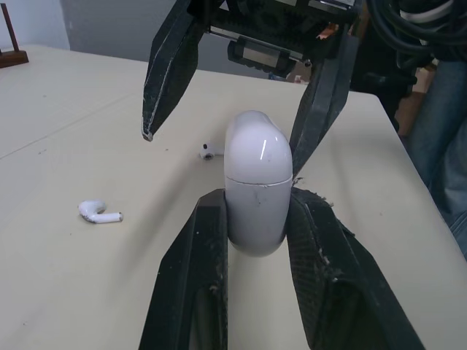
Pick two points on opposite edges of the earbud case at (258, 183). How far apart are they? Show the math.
Physical size ~ 1.9 cm
Opposite edges: (225, 183), (292, 183)
Size in pixels = 292 - 225 = 67 px
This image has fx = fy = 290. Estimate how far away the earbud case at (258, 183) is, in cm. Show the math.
Distance from the camera = focal length * physical size / size in pixels = 290 * 1.9 / 67 = 8.2 cm
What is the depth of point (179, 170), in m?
0.269
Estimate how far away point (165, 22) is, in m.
0.125
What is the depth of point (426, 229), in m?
0.229
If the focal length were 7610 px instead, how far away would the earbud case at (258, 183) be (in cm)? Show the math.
Distance from the camera = focal length * physical size / size in pixels = 7610 * 1.9 / 67 = 215.8 cm
